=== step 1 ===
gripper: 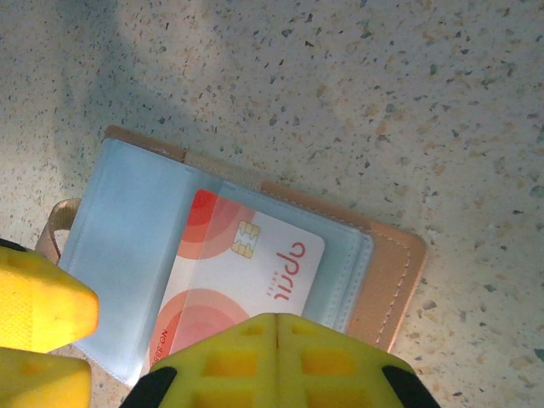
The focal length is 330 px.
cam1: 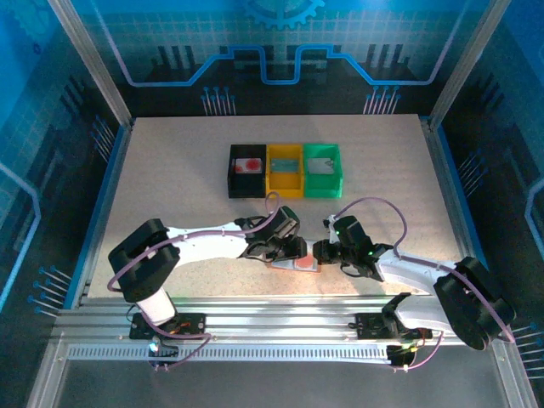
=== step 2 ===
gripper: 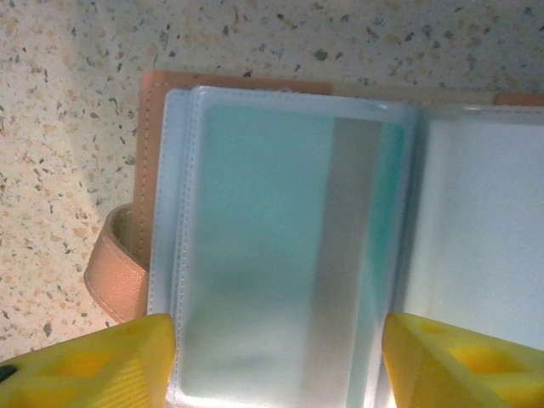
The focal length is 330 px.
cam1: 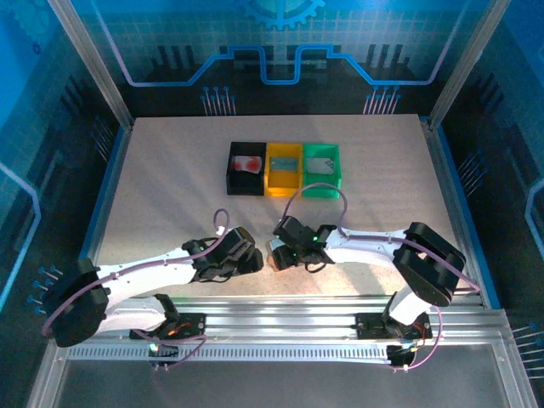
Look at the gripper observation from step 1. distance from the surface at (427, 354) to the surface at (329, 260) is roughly 3.8 centimetres
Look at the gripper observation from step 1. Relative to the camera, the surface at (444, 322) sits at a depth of 9.1 centimetres.
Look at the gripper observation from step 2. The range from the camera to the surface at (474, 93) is 9.4 centimetres.
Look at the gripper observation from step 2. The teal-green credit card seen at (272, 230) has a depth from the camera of 9.2 centimetres.
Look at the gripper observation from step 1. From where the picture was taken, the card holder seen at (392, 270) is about 9.2 centimetres away.
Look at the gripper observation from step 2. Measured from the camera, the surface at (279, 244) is 9.2 centimetres away.
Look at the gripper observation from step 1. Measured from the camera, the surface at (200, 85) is 14.8 centimetres away.
